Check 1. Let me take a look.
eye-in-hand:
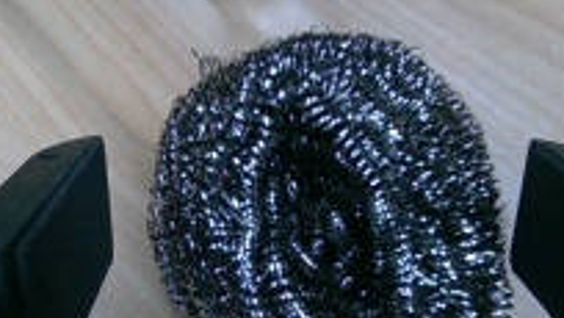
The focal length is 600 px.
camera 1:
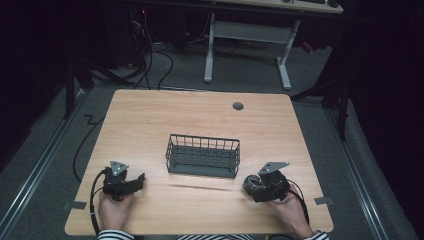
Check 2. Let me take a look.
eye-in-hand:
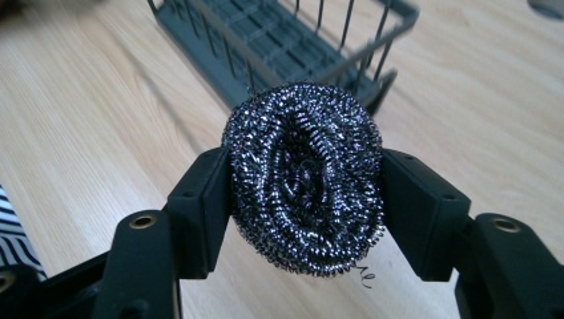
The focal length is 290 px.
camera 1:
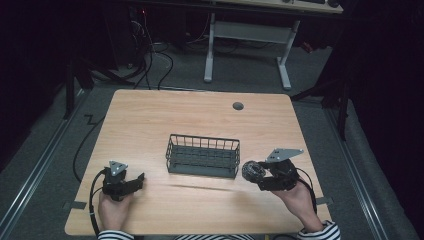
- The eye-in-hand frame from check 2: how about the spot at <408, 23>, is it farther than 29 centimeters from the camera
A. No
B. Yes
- A
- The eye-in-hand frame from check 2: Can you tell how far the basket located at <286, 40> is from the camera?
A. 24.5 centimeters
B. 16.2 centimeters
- A
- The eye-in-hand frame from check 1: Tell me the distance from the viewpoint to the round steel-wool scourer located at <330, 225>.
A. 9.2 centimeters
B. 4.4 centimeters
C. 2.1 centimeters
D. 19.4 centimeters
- A
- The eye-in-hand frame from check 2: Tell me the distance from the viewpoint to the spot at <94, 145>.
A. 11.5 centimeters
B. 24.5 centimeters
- B
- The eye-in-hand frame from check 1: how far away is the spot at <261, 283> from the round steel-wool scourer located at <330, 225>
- 1.5 centimeters.
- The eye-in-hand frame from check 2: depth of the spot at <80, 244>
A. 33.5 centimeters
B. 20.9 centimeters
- B
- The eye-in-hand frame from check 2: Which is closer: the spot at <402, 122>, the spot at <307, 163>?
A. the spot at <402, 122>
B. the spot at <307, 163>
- B
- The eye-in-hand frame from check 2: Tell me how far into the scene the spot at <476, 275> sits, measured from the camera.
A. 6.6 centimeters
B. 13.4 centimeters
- A
